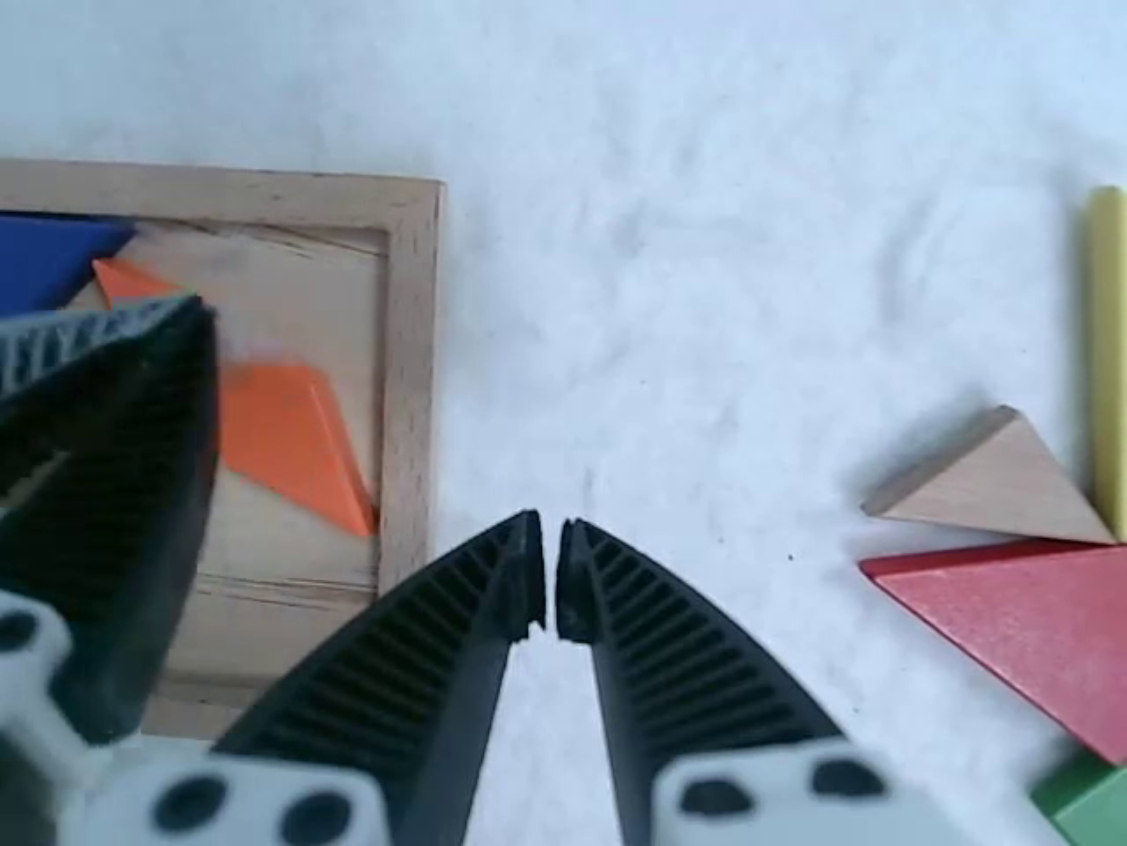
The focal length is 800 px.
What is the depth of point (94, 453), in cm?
11.5
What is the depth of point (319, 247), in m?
0.158
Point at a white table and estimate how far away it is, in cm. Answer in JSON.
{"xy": [707, 267], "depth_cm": 15.5}
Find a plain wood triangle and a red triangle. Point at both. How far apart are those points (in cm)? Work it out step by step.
Plain wood triangle: at (985, 487), depth ≈ 15.1 cm
Red triangle: at (1041, 615), depth ≈ 15.6 cm
Difference in the image plane ≈ 2.9 cm
Depth difference = 15.6 − 15.1 = 0.5 cm
Total distance = √(difference in the image plane² + depth difference²) = √(2.9² + 0.5²) = 2.9 cm
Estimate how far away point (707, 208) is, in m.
0.153
